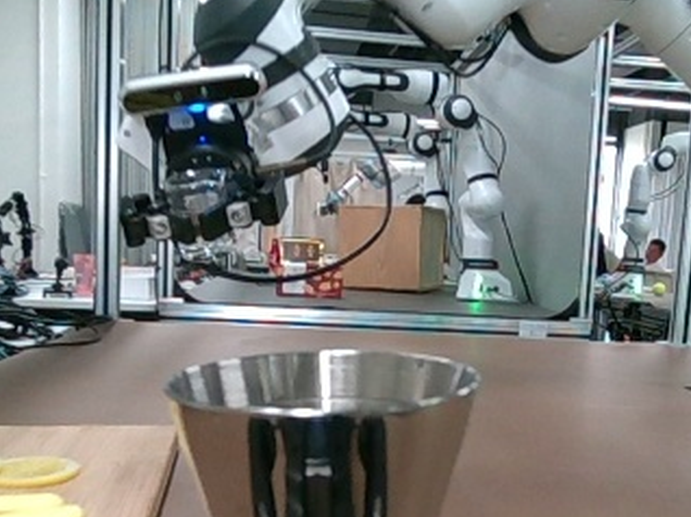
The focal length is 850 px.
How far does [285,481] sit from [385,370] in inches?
1.73

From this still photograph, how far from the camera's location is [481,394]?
3.320 feet

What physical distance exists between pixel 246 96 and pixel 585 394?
601mm

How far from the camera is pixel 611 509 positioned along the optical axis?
1.811ft

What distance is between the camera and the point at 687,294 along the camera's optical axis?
5.652 ft

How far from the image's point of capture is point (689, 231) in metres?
1.725

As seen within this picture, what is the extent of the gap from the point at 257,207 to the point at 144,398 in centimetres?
29.9

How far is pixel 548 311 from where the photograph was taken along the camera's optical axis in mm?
2493

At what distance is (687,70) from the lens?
901mm

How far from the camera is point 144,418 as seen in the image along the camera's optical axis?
2.563 ft

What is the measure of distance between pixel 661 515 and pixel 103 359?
84.0 centimetres

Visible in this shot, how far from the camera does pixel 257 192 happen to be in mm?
694

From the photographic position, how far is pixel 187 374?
5.52 inches

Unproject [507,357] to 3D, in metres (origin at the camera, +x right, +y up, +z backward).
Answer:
(0.270, -0.166, -1.388)

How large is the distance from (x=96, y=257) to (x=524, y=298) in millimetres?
1667

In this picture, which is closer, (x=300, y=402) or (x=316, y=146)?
(x=300, y=402)

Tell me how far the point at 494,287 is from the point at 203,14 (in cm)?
225.1

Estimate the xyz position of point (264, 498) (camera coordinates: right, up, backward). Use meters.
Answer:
(-0.011, -0.032, -0.111)

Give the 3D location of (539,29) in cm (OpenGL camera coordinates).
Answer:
(20.5, 23.8, -91.3)
